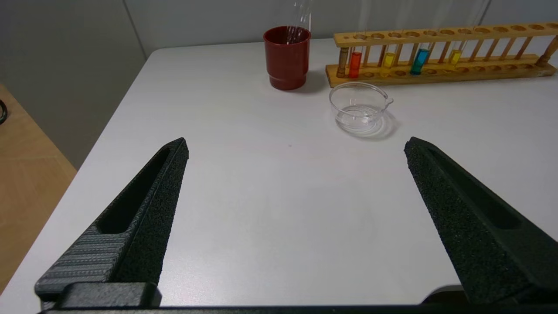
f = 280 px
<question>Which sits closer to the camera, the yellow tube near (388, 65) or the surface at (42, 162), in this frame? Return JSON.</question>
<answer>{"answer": "yellow tube near (388, 65)"}</answer>
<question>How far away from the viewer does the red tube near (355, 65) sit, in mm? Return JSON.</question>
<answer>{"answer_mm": 502}</answer>
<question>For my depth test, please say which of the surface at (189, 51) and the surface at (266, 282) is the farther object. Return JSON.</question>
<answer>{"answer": "surface at (189, 51)"}</answer>
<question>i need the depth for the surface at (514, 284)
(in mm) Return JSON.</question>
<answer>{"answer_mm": 66}</answer>
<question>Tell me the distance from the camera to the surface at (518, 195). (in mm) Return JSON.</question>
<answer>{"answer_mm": 334}</answer>
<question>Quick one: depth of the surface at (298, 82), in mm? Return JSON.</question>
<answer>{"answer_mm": 515}</answer>
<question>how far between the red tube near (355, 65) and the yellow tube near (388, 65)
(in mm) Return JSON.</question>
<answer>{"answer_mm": 70}</answer>
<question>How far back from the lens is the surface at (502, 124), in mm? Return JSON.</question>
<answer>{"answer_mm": 422}</answer>
